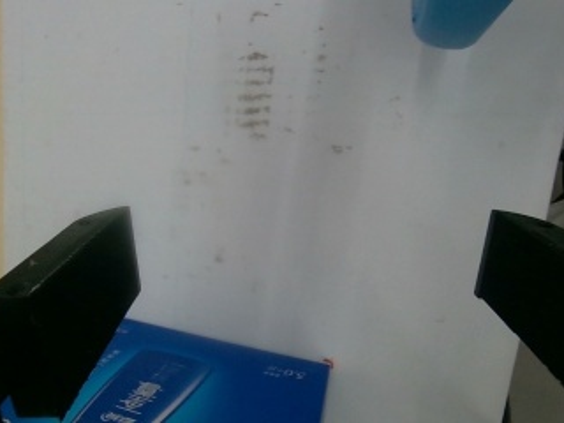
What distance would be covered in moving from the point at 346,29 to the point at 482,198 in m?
0.169

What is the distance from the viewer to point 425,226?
310mm

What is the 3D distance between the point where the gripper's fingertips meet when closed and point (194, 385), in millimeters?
221

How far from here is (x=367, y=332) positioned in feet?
1.082

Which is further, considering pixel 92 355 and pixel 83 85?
pixel 83 85

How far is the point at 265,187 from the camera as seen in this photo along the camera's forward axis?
0.332 m

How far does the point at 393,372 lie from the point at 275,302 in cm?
11.7

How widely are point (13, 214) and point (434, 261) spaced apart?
0.416 metres

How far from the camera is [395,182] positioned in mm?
310

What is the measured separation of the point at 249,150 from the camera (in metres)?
0.331

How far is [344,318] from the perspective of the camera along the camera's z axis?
0.333 metres

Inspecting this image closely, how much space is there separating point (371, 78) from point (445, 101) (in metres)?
0.059

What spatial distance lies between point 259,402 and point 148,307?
0.507 feet

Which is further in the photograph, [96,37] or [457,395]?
[96,37]

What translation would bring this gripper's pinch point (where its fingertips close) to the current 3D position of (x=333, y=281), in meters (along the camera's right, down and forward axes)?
(0.039, 0.052, 0.217)

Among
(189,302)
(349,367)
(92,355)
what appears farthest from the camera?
(189,302)

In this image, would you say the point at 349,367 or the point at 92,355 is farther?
the point at 349,367

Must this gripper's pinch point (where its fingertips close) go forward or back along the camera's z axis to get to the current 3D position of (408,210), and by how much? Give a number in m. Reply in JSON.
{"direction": "forward", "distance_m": 0.197}

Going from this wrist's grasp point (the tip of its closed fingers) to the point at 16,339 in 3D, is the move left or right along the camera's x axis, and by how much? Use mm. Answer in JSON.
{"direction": "left", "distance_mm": 50}

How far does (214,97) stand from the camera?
0.332 meters

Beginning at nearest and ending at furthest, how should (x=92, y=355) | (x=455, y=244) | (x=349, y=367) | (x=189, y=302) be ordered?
(x=92, y=355) < (x=455, y=244) < (x=349, y=367) < (x=189, y=302)

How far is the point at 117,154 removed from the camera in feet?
1.173

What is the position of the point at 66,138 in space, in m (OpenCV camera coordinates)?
(-0.213, -0.072, 0.367)

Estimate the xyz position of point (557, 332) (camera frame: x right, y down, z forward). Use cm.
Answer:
(5.4, 2.4, 7.7)

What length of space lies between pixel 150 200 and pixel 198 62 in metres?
0.132

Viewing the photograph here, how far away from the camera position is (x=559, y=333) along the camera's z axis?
7.6cm

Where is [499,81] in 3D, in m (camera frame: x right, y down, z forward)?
(0.161, -0.096, 0.288)
